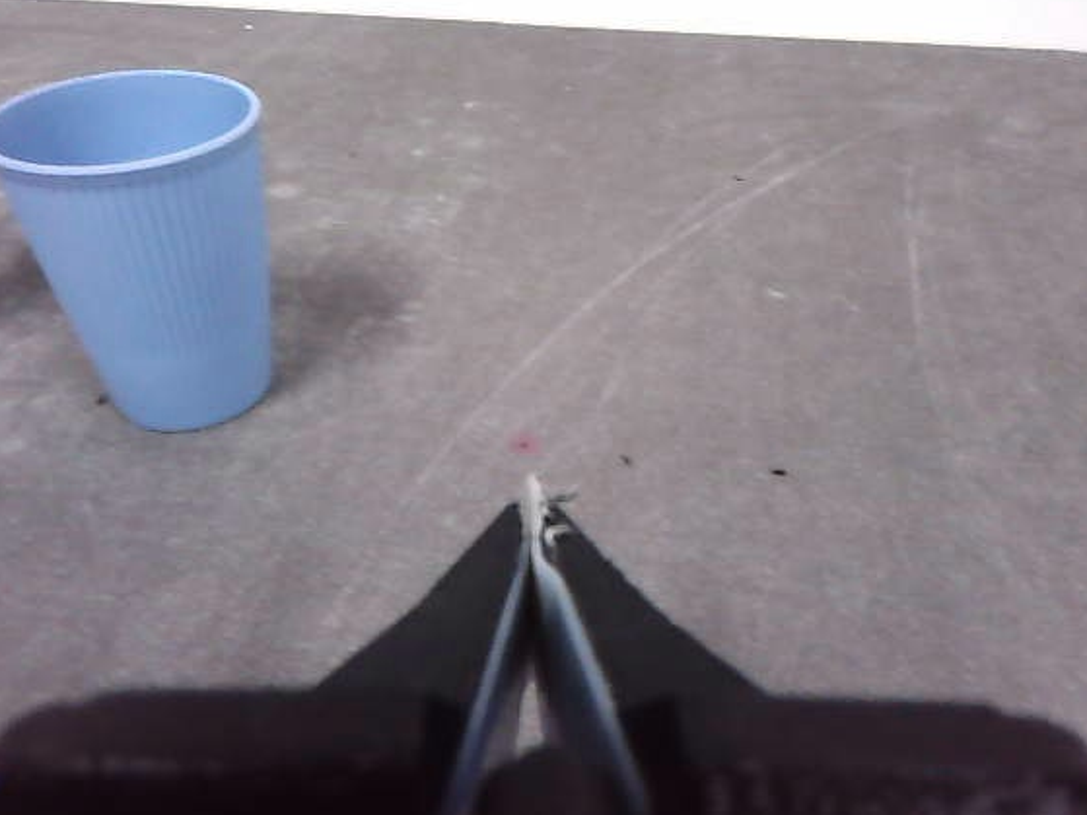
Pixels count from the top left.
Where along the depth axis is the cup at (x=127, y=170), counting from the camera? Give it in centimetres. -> 24.4
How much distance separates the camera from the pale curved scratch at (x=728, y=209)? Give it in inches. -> 18.1
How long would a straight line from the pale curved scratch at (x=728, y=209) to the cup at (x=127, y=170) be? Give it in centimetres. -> 30.6
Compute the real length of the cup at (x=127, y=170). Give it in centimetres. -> 12.1
